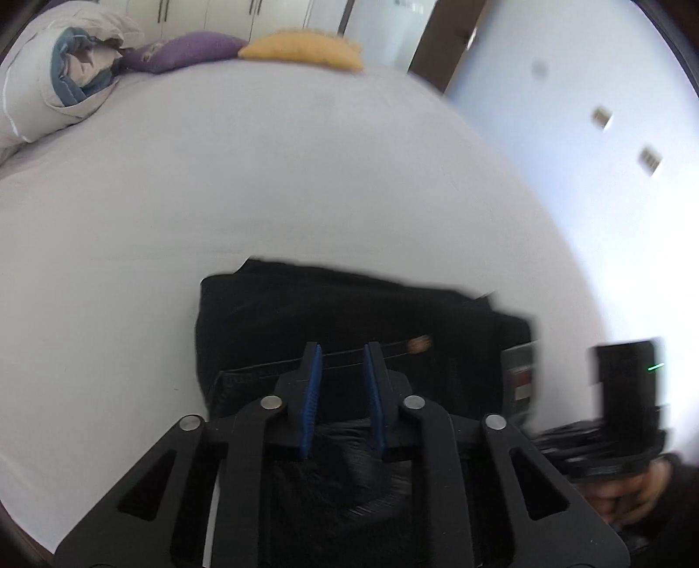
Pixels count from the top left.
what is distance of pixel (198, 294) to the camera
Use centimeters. 18.8 centimetres
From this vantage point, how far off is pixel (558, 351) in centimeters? 25.3 centimetres
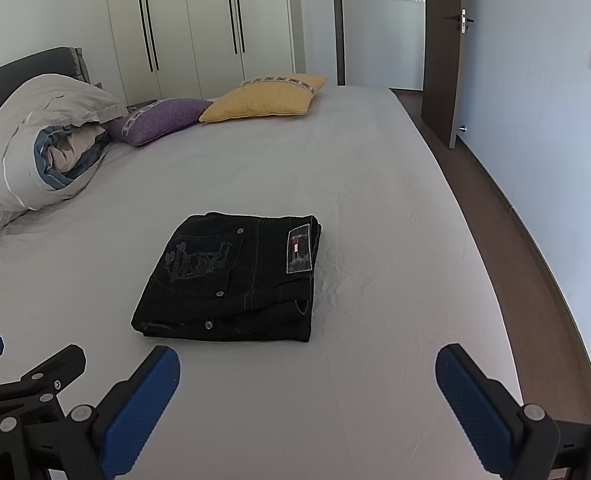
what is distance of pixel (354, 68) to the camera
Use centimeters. 311.3 centimetres
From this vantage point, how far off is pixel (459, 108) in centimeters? 224.3 centimetres
